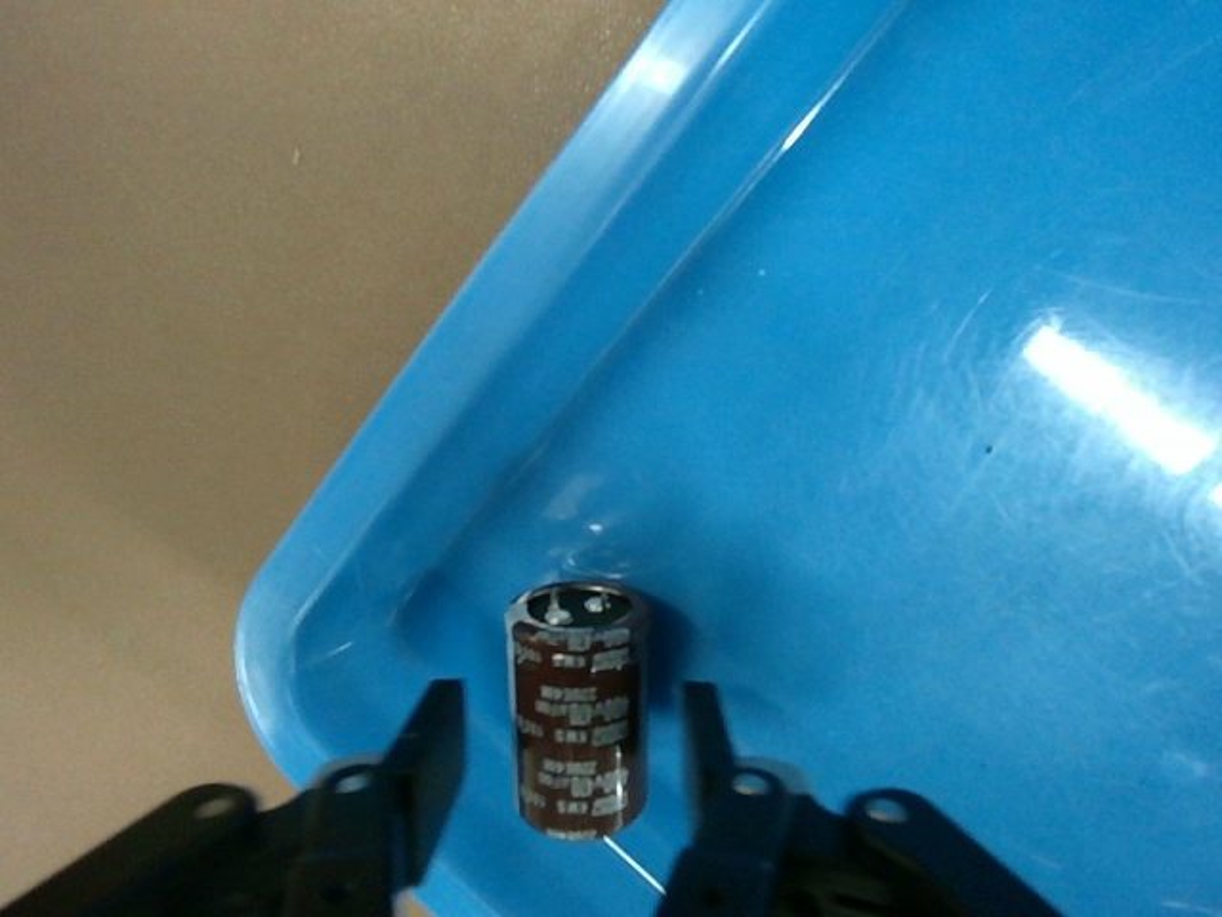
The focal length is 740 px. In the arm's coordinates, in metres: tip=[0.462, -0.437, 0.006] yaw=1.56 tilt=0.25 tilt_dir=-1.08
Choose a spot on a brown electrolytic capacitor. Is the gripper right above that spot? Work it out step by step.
Brown electrolytic capacitor: at (579, 734)
Going straight down, the gripper lands at: (570, 746)
Offset right in the picture ~ 0.007 m
Offset up in the picture ~ 0.014 m
Picture right, in the arm's axes = (cos(yaw), sin(yaw)) = (cos(1.56), sin(1.56)) = (0.011, 1.000)
Picture up, in the arm's axes = (-sin(yaw), cos(yaw)) = (-1.000, 0.011)
Move = offset right * picture right + offset up * picture up = 0.007 * (0.011, 1.000) + 0.014 * (-1.000, 0.011) = (-0.014, 0.007) m
Target = tip + move = (0.462, -0.437) + (-0.014, 0.007) = (0.448, -0.430) m
Length of the move = sqrt((-0.014)**2 + 0.007**2) = 0.016 m
Lined up (within 0.02 m)? 0.016 < 0.02, so yes
